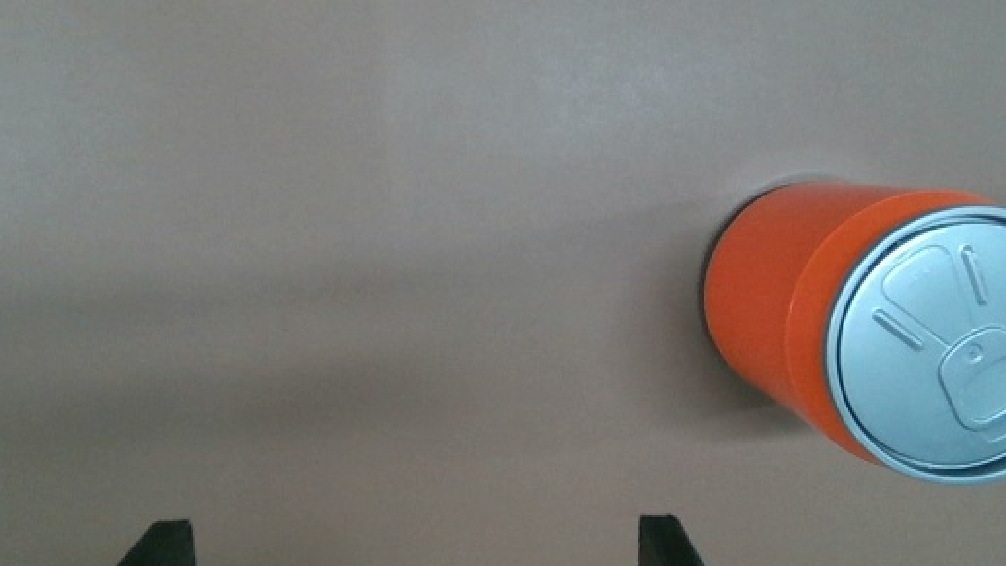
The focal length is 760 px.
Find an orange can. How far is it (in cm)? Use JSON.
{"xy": [911, 318], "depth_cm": 43.2}
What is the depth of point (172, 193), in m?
0.624
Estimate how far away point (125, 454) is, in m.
0.654
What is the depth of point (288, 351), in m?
0.642
